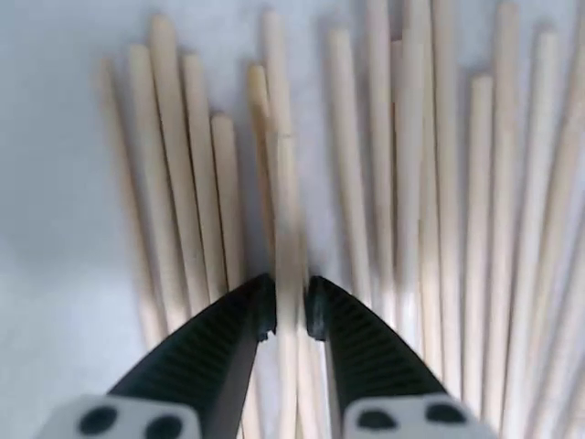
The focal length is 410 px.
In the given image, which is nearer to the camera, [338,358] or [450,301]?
[338,358]

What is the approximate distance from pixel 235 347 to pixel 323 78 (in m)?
0.074

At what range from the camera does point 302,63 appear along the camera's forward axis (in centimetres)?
11.2

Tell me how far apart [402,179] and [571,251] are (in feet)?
0.205

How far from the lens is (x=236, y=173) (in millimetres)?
119

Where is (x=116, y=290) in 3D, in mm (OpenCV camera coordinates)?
(-58, 22, 129)

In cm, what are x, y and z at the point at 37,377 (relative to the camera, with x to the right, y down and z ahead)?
(-8.8, 5.2, 13.7)

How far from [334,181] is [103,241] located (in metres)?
0.071

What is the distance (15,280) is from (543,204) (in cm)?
16.3

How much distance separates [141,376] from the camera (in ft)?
0.284

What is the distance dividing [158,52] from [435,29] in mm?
73

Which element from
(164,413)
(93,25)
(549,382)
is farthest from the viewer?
(549,382)

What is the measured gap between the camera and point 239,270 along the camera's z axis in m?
0.129

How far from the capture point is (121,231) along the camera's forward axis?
0.405ft

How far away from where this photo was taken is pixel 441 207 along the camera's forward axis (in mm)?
127

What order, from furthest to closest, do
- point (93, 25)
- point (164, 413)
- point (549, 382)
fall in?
point (549, 382) > point (93, 25) > point (164, 413)

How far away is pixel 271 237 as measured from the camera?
0.126 meters

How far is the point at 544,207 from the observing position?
0.128 metres

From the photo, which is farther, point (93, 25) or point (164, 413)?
point (93, 25)

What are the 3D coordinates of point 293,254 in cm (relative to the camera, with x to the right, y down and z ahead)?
(-0.2, 1.1, 12.5)

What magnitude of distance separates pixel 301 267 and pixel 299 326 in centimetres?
1.9

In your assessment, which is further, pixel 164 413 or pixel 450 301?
pixel 450 301

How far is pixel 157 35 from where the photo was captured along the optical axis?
105 millimetres
